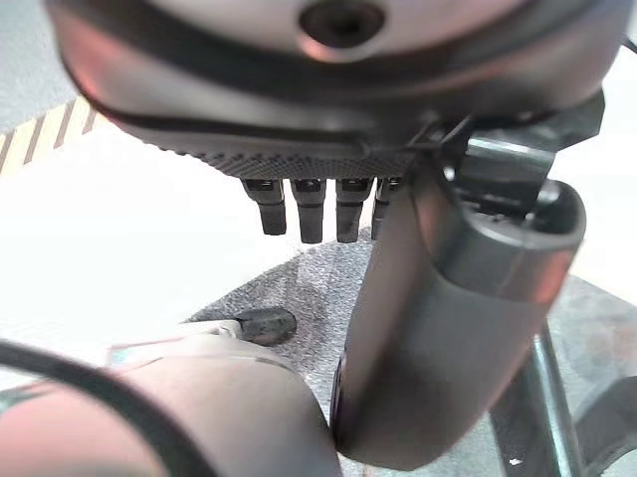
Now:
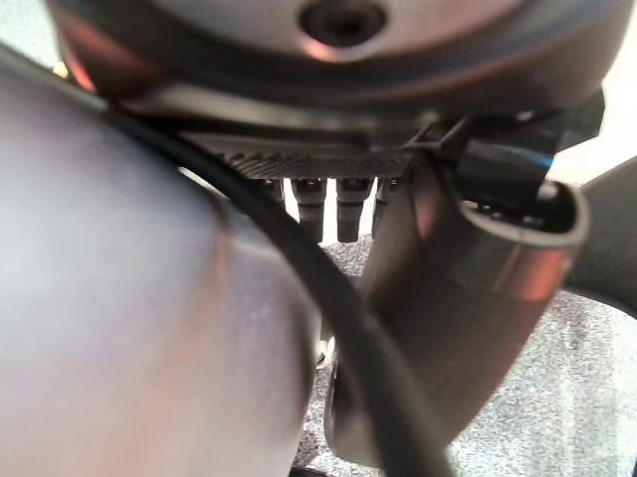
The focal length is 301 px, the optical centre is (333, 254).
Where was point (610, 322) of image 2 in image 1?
hidden
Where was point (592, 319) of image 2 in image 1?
hidden
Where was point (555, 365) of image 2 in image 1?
hidden
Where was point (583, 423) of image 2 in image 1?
hidden
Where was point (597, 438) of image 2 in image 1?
hidden
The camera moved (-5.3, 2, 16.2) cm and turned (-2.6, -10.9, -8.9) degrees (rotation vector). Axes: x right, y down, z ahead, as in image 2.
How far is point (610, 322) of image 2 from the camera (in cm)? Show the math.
Match in image 1: hidden, so can't triangulate
Depth by eye ≈ 57.1 cm
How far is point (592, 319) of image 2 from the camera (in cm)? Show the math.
Match in image 1: hidden, so can't triangulate
Depth by eye ≈ 57.0 cm
